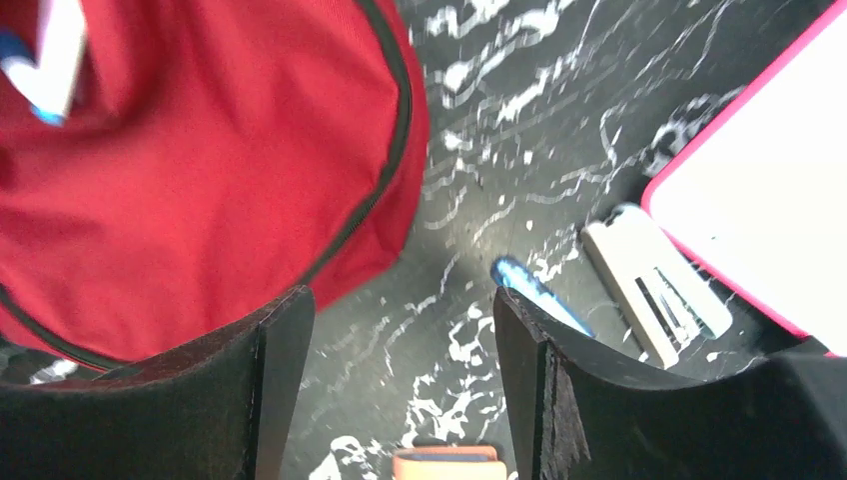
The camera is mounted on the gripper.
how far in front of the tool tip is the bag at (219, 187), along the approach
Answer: Looks like 12.0 cm.
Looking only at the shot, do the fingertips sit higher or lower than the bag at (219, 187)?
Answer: In the shot, the fingertips appear lower than the bag at (219, 187).
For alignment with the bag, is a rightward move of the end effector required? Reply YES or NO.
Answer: NO
